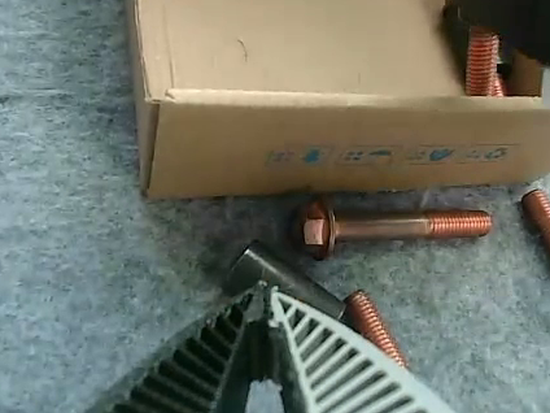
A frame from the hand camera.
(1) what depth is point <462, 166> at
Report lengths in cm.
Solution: Depth: 20.1 centimeters.
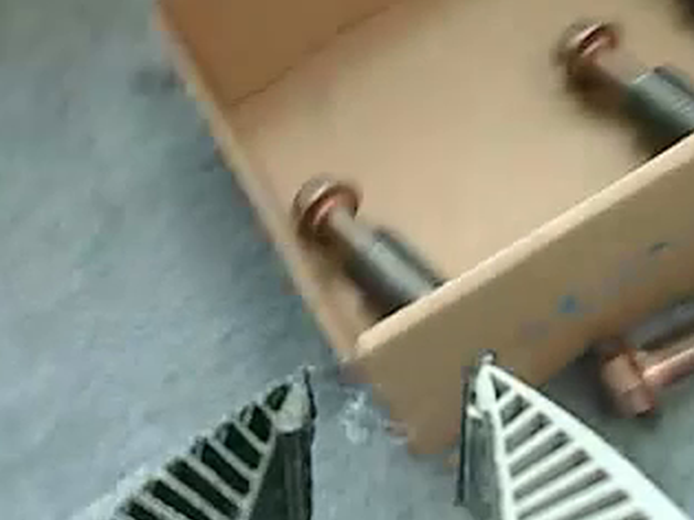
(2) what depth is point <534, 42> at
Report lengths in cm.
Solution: Depth: 30.2 centimeters.
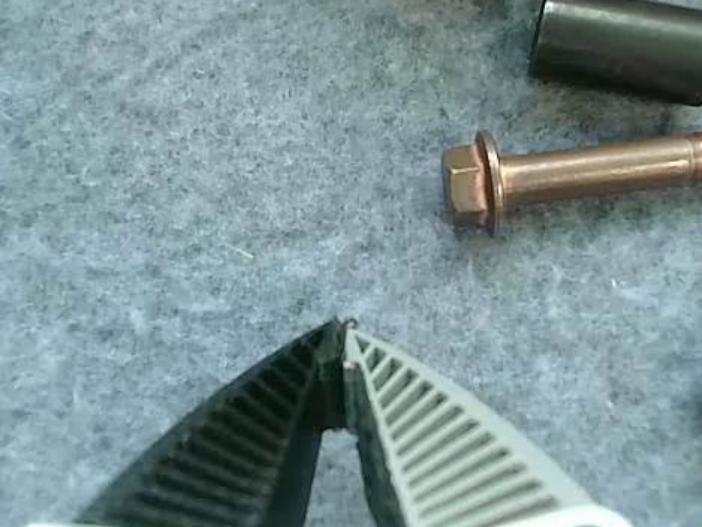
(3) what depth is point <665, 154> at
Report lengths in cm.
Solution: Depth: 12.4 centimeters.
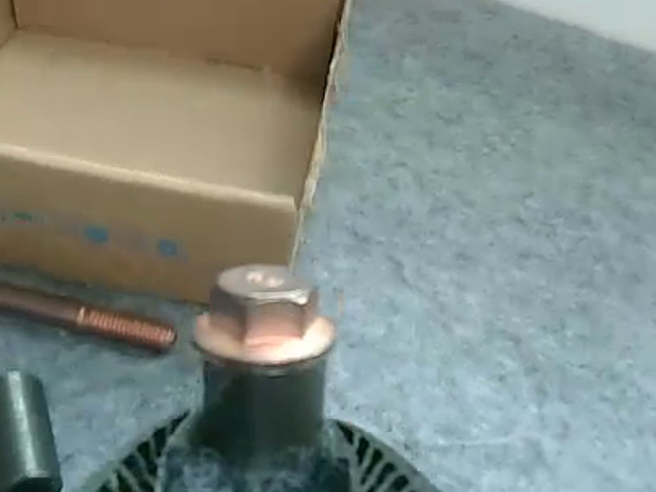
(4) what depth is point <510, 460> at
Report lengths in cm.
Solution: Depth: 22.5 centimeters.
